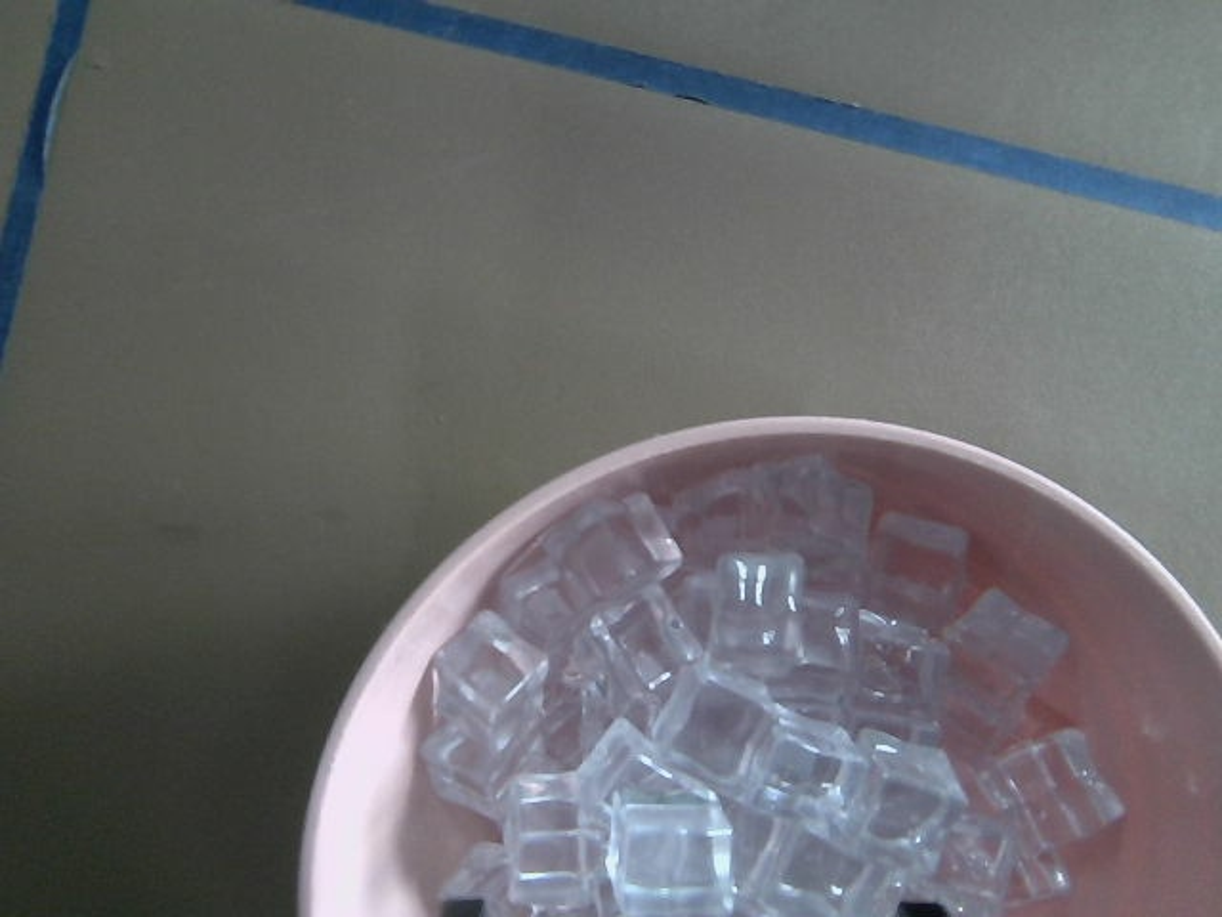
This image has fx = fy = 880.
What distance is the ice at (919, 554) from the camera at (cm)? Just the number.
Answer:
22.2
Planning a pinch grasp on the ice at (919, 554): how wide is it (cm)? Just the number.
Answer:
2.4
